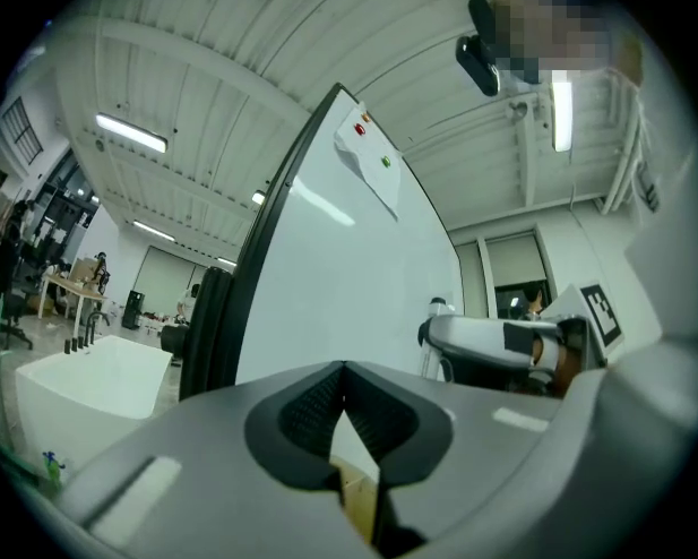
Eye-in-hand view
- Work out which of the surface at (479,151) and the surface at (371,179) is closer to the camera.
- the surface at (371,179)
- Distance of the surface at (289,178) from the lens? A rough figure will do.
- roughly 16 cm
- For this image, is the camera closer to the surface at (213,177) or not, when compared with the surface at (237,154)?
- no
